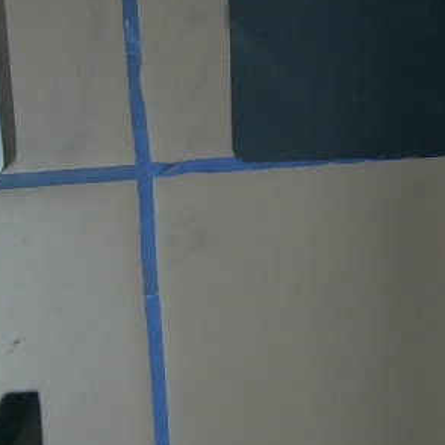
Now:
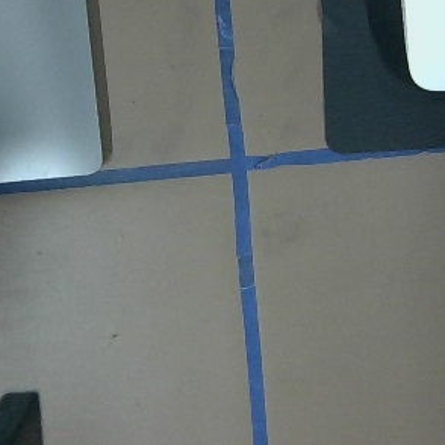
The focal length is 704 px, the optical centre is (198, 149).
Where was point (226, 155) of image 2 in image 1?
[131, 161]
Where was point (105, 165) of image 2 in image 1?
[7, 169]
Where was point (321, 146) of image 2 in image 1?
[228, 154]
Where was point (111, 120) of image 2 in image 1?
[15, 123]
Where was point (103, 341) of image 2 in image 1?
[5, 347]
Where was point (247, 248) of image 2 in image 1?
[152, 256]
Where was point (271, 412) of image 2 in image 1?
[176, 422]
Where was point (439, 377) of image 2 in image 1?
[345, 390]
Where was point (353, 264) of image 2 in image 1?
[259, 273]
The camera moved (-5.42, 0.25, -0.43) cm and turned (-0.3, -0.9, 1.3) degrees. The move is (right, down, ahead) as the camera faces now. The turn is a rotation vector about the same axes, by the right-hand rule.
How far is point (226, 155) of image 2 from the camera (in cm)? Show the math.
Match in image 1: (131, 161)
Lens distortion: small
With the camera's turn undone = (131, 161) rotated by (0.3, 0.9, -1.3) degrees = (142, 159)
Disparity in x = 142 - 226 = -84 px
Pixels from centre = 142 - 198 = -56 px
Depth = (focal length * move right - pixels from centre * move ahead) / disparity = (704 * (-5.42) - (-56) * (-0.43)) / (-84) = (-3815.68 - 24.08) / (-84) = -3839.76 / (-84) = 45.7 cm
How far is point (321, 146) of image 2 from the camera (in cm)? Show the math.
Match in image 1: (228, 154)
Lens distortion: small
With the camera's turn undone = (228, 154) rotated by (0.3, 0.9, -1.3) degrees = (239, 150)
Disparity in x = 239 - 321 = -82 px
Pixels from centre = 239 - 198 = 41 px
Depth = (focal length * move right - pixels from centre * move ahead) / disparity = (704 * (-5.42) - 41 * (-0.43)) / (-82) = (-3815.68 - (-17.63)) / (-82) = -3798.05 / (-82) = 46.3 cm
